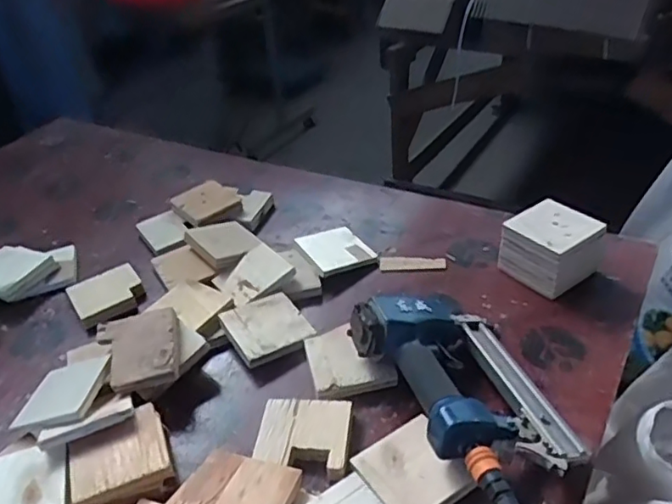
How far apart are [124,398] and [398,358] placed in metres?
0.288

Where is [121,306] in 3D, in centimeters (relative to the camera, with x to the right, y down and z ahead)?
(-27.7, 7.1, 78.6)

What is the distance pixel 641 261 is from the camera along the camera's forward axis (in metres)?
0.810

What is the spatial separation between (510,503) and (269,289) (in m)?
0.390

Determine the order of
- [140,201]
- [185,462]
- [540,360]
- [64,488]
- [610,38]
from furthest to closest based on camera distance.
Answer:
1. [610,38]
2. [140,201]
3. [540,360]
4. [185,462]
5. [64,488]

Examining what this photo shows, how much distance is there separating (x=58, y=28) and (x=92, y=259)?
1076 millimetres

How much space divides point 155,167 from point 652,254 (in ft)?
2.635

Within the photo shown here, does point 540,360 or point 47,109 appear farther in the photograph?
point 47,109

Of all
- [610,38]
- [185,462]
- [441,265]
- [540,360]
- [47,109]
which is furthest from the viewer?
[47,109]

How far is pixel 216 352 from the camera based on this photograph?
0.722 metres

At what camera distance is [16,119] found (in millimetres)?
1930

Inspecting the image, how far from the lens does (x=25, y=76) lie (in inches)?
71.01

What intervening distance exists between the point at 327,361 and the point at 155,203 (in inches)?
18.74

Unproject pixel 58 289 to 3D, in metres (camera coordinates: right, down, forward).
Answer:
(-0.379, 0.051, 0.828)

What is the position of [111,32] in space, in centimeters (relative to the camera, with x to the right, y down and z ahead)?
(-64.1, -62.6, 173.5)

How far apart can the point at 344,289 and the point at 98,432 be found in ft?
1.116

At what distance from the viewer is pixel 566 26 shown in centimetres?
124.0

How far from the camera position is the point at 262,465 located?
0.569 metres

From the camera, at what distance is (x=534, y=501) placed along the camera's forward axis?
54.8 cm

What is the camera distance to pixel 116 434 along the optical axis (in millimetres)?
606

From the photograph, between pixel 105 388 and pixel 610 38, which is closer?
pixel 105 388

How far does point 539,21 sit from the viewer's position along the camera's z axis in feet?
3.966

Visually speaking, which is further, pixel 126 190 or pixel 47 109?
pixel 47 109
